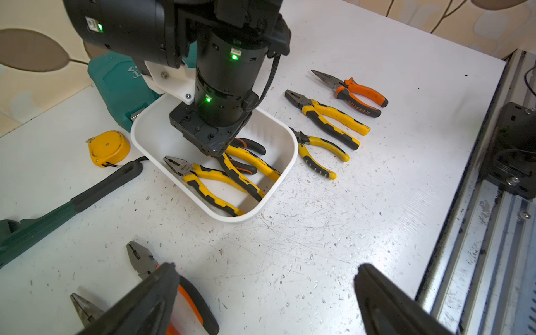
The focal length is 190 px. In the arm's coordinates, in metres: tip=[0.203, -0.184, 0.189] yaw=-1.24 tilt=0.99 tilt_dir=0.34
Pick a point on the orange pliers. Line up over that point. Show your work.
Orange pliers: pixel (345, 87)
Where the gripper would land: (270, 277)
Gap right in the image ≈ 0.156 m
Gap up in the image ≈ 0.315 m
Image right, in the arm's axes = (cos(yaw), sin(yaw)) = (cos(-1.24), sin(-1.24)) = (0.325, -0.946)
Image up, in the arm's axes = (-sin(yaw), cos(yaw)) = (0.946, 0.325)
Move = gap right * image right + gap up * image up = 0.156 * (0.325, -0.946) + 0.315 * (0.946, 0.325) = (0.349, -0.045) m
Target = tip + move = (0.203, -0.184) + (0.349, -0.045) = (0.552, -0.229) m
Distance to move = sqrt(0.349^2 + (-0.045)^2) = 0.352 m
Already lined up (within 0.02 m)? 0.352 >= 0.02, so no
